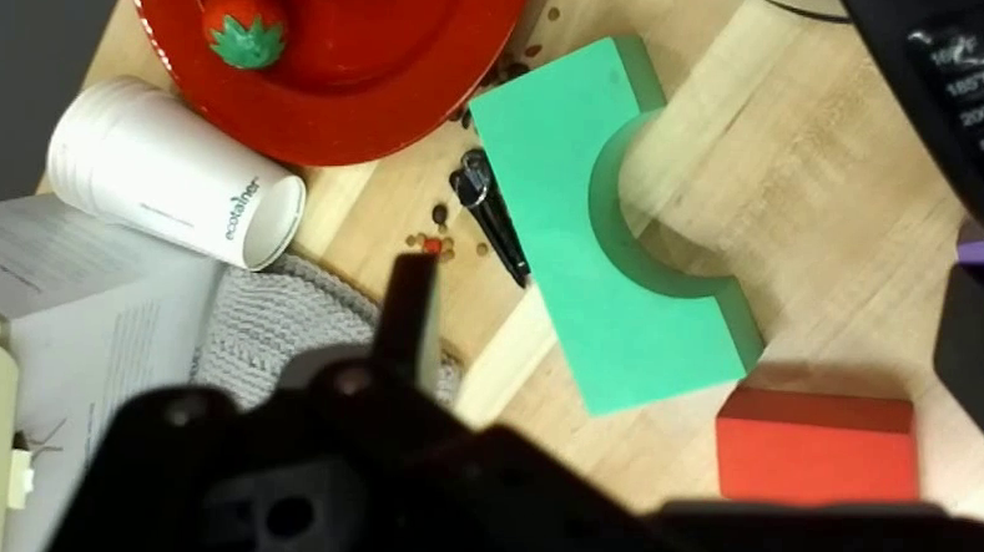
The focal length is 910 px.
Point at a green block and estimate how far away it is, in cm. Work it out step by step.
Position in the image: (659, 337)
Opposite edges: (549, 64), (681, 392)
Apparent size = sqrt((681 - 549)^2 + (392 - 64)^2) = 354 px
Actual size ≈ 15.1 cm
Depth = focal length * actual size / apparent size = 910 * 15.1 / 354 = 38.8 cm
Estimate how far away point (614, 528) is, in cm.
8.3
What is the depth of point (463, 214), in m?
0.46
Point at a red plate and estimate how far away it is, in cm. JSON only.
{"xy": [399, 31], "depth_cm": 45.7}
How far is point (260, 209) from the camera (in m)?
0.47
